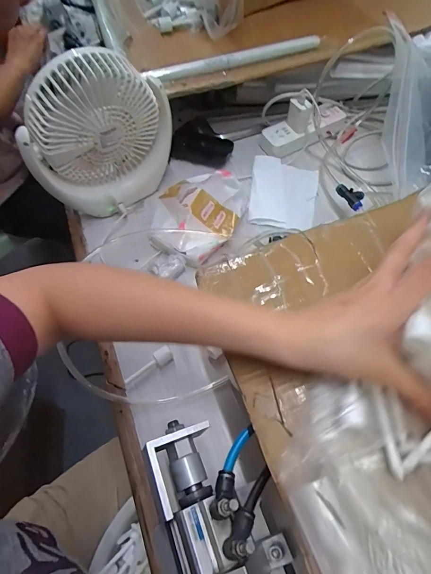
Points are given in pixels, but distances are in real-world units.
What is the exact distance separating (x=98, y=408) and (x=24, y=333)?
0.727m

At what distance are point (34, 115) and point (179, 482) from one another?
435mm

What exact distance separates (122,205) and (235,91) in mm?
347

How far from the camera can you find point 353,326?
0.243m

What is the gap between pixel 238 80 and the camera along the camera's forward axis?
0.538 meters

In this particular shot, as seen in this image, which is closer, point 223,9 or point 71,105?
point 71,105

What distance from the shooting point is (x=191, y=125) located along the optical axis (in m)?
0.645

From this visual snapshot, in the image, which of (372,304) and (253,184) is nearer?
(372,304)

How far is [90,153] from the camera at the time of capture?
0.449 meters

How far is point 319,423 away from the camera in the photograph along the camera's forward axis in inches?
9.31

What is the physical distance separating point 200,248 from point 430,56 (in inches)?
20.12

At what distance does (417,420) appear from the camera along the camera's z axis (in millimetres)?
252

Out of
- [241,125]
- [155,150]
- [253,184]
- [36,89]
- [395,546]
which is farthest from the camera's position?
[241,125]

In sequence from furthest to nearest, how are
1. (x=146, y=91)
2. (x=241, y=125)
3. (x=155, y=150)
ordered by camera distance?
(x=241, y=125), (x=155, y=150), (x=146, y=91)

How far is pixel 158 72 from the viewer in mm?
507

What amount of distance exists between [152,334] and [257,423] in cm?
11.1

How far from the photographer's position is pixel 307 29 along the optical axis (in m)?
0.626

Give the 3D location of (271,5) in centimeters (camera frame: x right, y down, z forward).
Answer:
(10.2, -51.0, 60.5)

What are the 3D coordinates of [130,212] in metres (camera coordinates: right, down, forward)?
(-0.138, -0.121, 0.543)

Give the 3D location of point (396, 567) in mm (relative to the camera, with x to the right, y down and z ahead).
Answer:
(99, 153, 183)

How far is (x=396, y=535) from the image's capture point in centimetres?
19.3

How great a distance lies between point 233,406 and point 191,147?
17.82 inches
